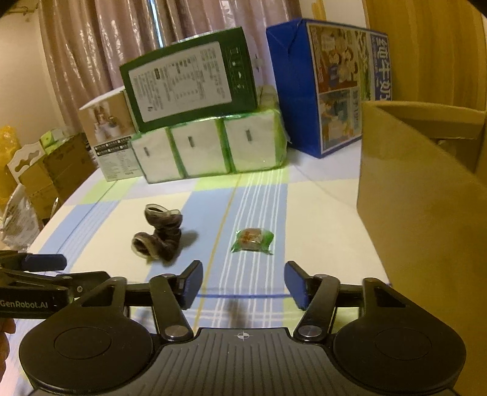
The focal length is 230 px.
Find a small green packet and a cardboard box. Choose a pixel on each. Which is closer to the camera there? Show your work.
Small green packet: pixel (254, 239), depth ≈ 22.7 cm
Cardboard box: pixel (422, 206), depth ≈ 10.9 cm
Depths: 10.9 < 22.7
Closer: cardboard box
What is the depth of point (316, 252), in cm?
21.5
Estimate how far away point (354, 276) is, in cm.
18.4
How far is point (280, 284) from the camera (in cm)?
19.6
